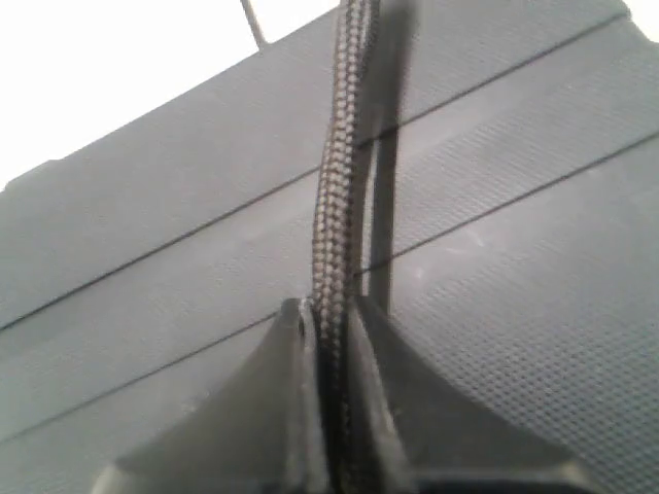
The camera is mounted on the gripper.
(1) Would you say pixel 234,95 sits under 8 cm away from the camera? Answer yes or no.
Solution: No.
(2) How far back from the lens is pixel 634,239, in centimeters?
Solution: 12.4 cm, roughly.
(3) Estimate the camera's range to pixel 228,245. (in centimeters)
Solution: Its depth is about 16.1 cm.
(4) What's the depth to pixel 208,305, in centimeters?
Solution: Maybe 15.6 cm.
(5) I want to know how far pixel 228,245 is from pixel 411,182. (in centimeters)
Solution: 6.1 cm or so.
